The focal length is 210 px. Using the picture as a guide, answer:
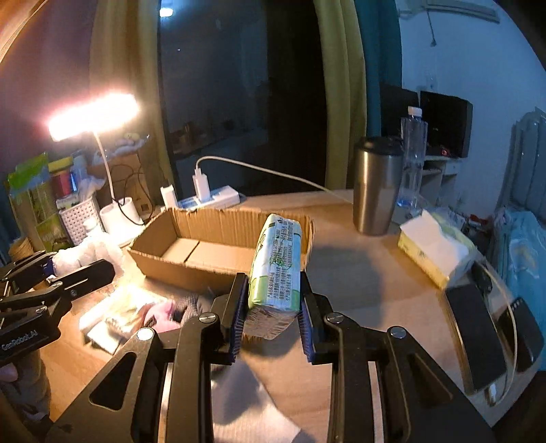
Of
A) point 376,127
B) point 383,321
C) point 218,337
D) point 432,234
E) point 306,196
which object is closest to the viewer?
point 218,337

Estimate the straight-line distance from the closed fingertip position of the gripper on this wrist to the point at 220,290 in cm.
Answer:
13.8

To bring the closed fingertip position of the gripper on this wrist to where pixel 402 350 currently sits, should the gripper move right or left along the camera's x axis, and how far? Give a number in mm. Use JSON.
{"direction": "right", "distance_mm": 46}

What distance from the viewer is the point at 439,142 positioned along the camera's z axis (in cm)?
109.8

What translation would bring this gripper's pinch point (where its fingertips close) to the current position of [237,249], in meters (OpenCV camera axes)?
(-0.056, 0.008, 0.221)

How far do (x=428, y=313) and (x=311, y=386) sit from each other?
17.5 cm

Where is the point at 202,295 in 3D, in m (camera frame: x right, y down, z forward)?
(-0.095, 0.103, 0.273)

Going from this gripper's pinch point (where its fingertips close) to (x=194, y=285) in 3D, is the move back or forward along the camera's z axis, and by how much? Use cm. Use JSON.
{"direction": "forward", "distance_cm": 12.8}

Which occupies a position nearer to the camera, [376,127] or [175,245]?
[175,245]

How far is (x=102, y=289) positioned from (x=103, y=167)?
437 mm

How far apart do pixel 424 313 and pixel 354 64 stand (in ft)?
3.068

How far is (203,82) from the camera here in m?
0.634

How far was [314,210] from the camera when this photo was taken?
45.1 cm

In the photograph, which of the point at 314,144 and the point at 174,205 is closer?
the point at 174,205

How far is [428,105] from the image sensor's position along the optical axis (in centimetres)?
108.0

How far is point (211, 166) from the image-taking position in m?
0.792

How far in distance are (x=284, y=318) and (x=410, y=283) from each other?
0.822 ft

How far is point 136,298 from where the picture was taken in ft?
0.746

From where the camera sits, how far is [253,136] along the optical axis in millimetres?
812

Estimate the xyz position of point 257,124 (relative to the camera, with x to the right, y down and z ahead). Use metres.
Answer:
(-0.052, -0.403, 0.794)

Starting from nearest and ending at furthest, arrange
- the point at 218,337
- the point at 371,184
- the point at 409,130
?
the point at 218,337 → the point at 371,184 → the point at 409,130

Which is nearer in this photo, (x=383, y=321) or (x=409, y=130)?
(x=383, y=321)

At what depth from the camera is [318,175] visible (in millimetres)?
1002

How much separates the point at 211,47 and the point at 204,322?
0.912 m

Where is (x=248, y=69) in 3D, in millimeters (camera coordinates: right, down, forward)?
(-85, -616, 677)

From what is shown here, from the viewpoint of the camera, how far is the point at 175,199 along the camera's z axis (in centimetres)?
41.5

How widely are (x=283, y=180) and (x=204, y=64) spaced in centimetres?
61.3
